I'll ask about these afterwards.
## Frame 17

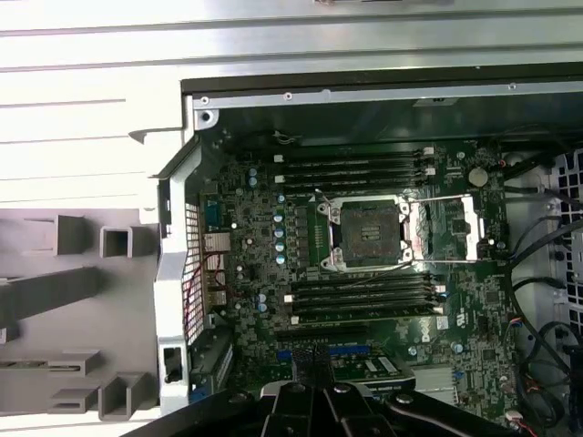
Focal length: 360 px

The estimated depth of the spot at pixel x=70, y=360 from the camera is 13.8 inches.
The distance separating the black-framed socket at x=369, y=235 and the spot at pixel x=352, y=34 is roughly 8.6 inches.
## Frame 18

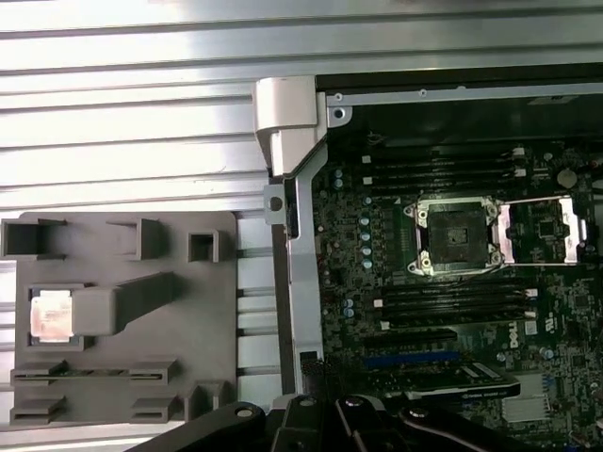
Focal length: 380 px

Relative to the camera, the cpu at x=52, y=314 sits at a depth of 13.9 inches.
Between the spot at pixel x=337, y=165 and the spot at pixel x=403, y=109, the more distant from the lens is the spot at pixel x=337, y=165.
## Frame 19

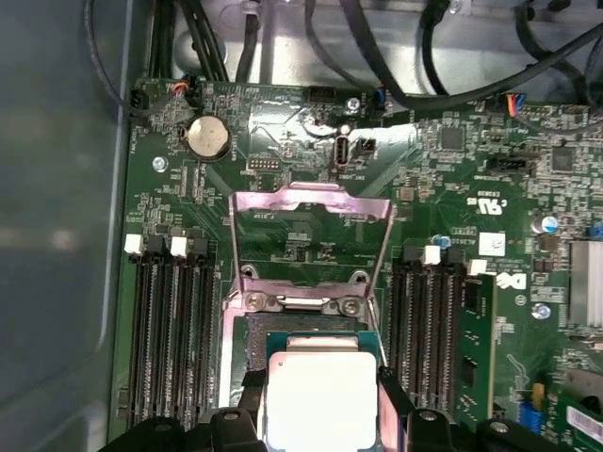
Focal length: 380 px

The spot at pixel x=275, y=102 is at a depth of 7.4 inches.
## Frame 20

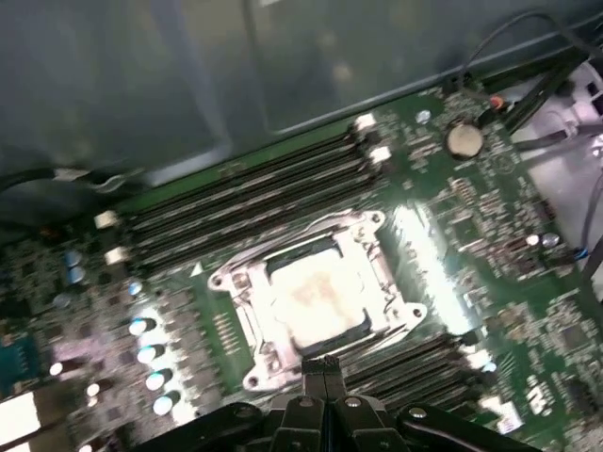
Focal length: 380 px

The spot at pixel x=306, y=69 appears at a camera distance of 6.4 inches.
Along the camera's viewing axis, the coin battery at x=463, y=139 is 8.4 inches out.
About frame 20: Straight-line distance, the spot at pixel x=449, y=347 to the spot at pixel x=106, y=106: 7.6 inches.
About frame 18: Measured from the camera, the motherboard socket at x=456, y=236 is 14.3 inches away.
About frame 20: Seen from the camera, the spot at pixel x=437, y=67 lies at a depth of 8.3 inches.
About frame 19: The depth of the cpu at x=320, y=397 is 5.6 inches.
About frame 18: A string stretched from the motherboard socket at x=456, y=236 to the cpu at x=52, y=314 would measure 15.6 inches.
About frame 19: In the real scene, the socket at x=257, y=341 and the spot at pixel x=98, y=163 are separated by 4.3 inches, point to point.
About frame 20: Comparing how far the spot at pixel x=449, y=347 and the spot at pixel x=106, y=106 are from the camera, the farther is the spot at pixel x=449, y=347.
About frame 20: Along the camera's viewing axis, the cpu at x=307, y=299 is 7.7 inches out.
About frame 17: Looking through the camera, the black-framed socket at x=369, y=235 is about 14.3 inches away.
